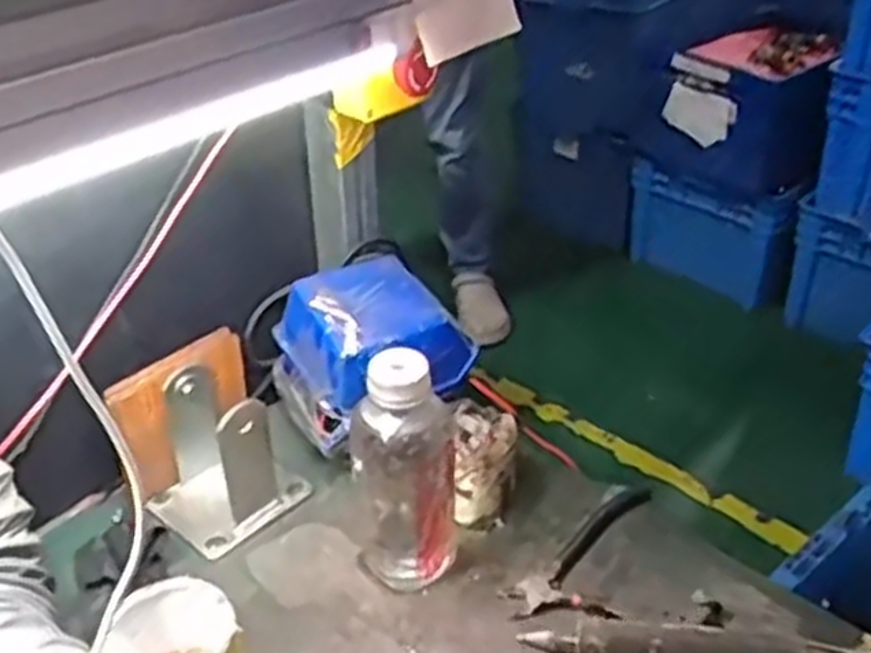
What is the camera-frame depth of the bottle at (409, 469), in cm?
68.8
